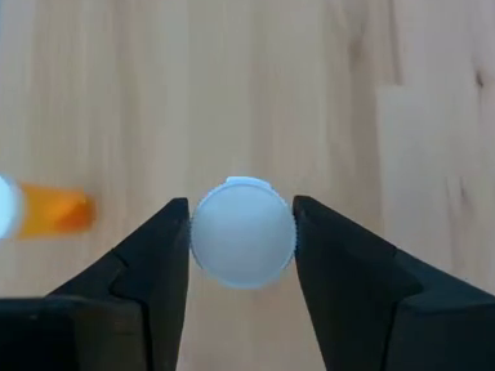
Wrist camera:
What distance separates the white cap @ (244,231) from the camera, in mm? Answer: 99 mm
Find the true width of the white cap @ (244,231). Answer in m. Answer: 0.025 m
